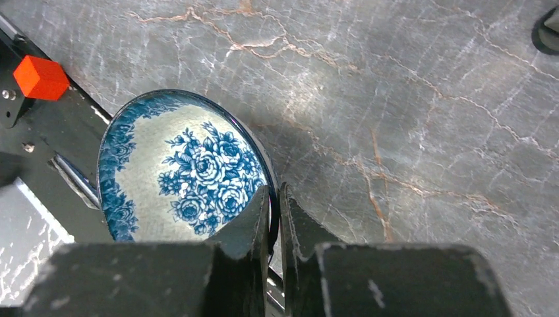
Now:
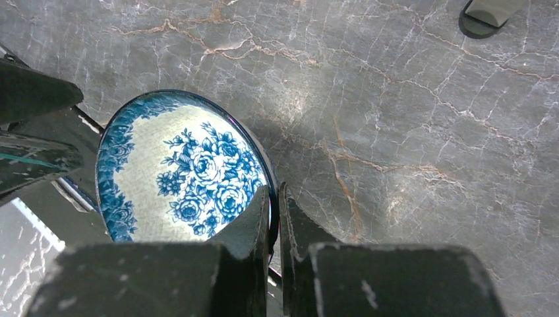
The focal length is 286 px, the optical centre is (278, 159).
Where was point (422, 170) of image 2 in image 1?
[469, 199]
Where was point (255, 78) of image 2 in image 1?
[286, 81]
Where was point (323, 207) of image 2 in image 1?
[352, 228]
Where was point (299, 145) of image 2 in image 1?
[331, 159]
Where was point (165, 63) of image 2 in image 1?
[186, 57]
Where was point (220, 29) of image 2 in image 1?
[250, 23]
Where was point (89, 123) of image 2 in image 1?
[102, 115]
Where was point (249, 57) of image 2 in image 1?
[281, 57]
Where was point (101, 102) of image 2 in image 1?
[116, 94]
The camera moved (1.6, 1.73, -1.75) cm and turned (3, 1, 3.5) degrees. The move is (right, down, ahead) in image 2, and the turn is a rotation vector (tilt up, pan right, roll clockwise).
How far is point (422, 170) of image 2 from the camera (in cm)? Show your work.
Same point in image 1: (469, 199)
Lens distortion: small
Without the rotation = (469, 199) rotated by (-3, -1, -3.5) degrees = (466, 202)
Shift in x = 466 - 422 = 44 px
Pixels from centre = 466 - 278 = 188 px
Depth = (focal length * move right - pixels from centre * move ahead) / shift = (286 * 1.6 - 188 * (-1.75)) / 44 = (457.6 - (-329)) / 44 = 786.6 / 44 = 17.9 cm
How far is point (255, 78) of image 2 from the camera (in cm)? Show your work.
Same point in image 1: (286, 81)
Lens distortion: small
Without the rotation = (286, 81) rotated by (-3, -1, -3.5) degrees = (277, 97)
Shift in x = 277 - 255 = 22 px
Pixels from centre = 277 - 278 = -1 px
Depth = (focal length * move right - pixels from centre * move ahead) / shift = (286 * 1.6 - (-1) * (-1.75)) / 22 = (457.6 - 1.75) / 22 = 455.85 / 22 = 20.7 cm
